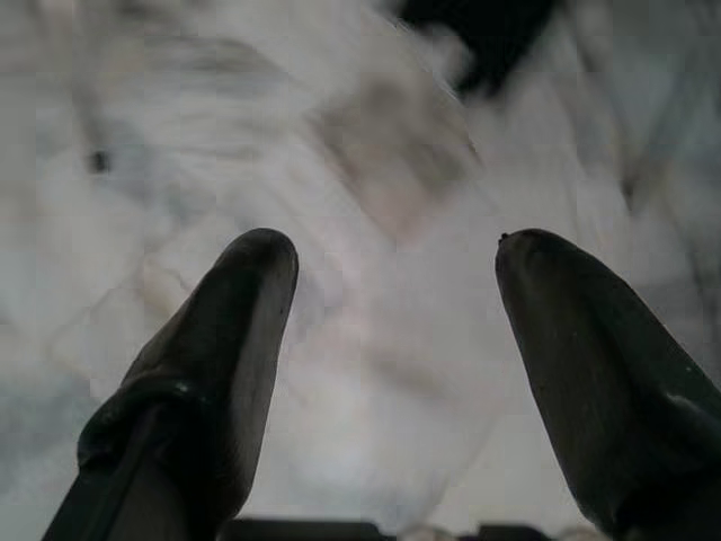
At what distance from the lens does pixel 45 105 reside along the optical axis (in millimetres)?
834

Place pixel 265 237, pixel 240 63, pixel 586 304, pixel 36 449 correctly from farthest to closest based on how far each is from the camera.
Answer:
pixel 240 63
pixel 36 449
pixel 265 237
pixel 586 304

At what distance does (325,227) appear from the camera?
826 millimetres

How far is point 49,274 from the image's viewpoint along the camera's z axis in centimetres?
75.1

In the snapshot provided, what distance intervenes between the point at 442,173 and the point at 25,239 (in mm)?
754

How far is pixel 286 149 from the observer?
86.8 cm

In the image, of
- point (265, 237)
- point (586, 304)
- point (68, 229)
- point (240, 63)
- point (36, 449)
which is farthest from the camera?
point (240, 63)

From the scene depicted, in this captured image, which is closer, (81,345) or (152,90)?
(81,345)

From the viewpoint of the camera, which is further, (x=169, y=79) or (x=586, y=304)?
(x=169, y=79)

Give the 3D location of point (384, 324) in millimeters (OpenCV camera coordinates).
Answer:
(42, 98, 782)

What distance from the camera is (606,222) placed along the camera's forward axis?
914 millimetres

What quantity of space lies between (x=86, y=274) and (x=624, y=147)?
111.2cm

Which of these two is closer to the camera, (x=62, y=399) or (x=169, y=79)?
(x=62, y=399)

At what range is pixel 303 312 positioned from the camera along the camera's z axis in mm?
764

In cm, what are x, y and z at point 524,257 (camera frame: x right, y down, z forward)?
(3.2, -0.2, 9.0)

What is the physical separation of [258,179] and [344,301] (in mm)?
276

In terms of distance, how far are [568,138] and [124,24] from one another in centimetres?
95.7

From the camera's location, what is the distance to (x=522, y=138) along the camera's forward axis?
97.1cm

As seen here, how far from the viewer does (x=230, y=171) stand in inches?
32.90

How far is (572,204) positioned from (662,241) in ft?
0.646

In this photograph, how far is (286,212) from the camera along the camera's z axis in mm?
825

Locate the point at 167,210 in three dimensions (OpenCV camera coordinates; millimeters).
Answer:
(-339, -99, 800)

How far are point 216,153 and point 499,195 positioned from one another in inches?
21.63
